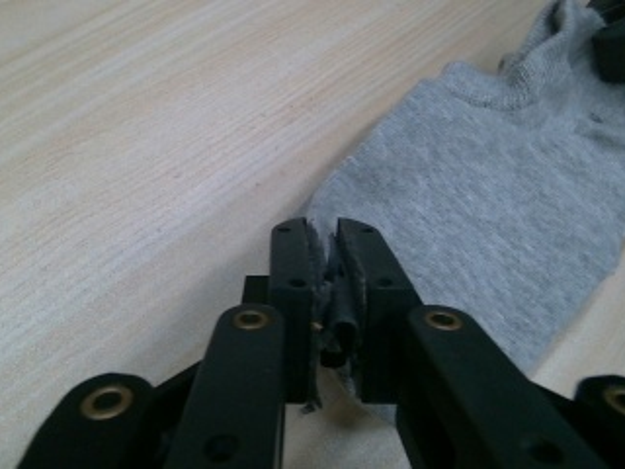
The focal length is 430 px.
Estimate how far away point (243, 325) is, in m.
0.071
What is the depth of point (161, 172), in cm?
13.5
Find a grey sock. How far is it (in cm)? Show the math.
Position in the image: (502, 176)
Edges: (415, 88), (618, 257)
Size in pixels = √((618 - 415)² + (257 - 88)²) = 264 px
Real size ≈ 8.9 cm
Depth = focal length × real size / size in pixels = 430 × 8.9 / 264 = 14.5 cm
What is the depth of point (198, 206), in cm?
13.2
